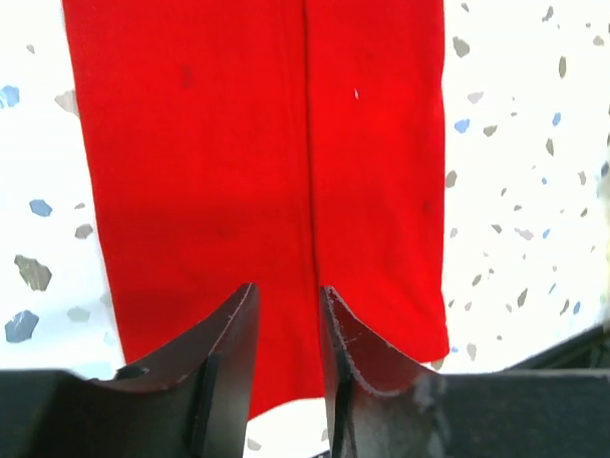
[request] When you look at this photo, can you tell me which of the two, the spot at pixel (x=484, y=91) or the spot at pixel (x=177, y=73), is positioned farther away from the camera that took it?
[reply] the spot at pixel (x=484, y=91)
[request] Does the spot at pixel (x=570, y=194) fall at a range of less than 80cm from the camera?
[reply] yes
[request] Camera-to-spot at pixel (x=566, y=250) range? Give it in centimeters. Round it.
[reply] approx. 38cm
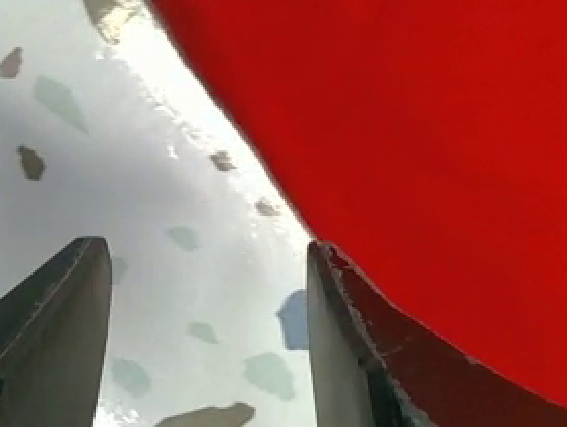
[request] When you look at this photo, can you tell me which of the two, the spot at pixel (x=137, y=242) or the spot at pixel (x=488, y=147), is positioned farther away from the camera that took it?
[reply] the spot at pixel (x=488, y=147)
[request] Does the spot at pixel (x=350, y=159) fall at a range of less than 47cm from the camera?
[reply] yes
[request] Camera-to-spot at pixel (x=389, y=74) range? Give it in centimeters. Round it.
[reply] approx. 20cm
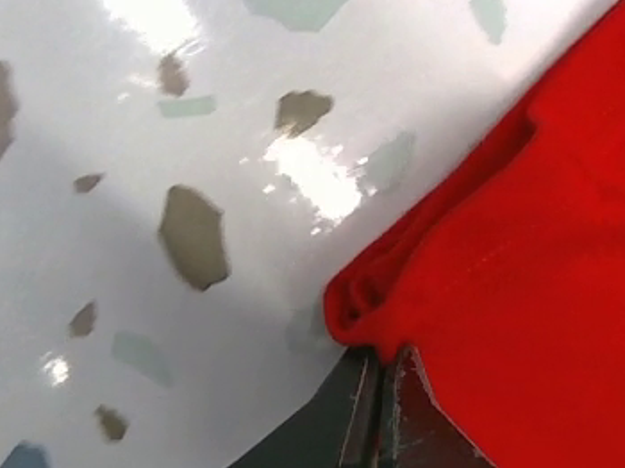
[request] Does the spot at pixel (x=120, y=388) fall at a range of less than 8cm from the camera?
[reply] no
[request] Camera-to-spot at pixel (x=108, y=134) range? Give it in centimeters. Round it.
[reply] approx. 14cm
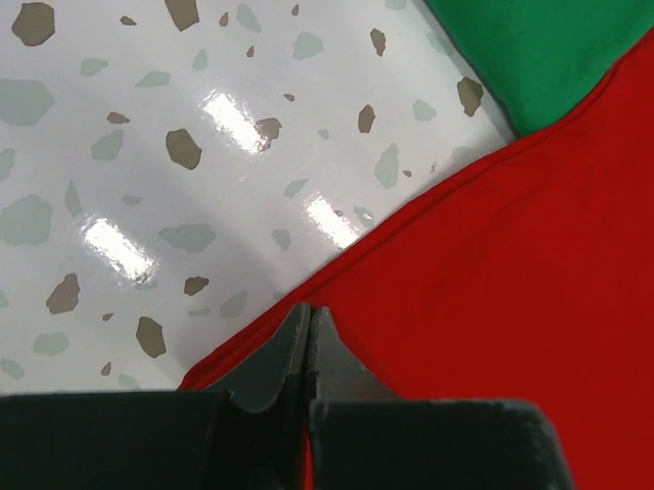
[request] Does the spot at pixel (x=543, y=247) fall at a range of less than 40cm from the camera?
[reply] yes
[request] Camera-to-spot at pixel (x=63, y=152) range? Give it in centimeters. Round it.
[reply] approx. 17cm
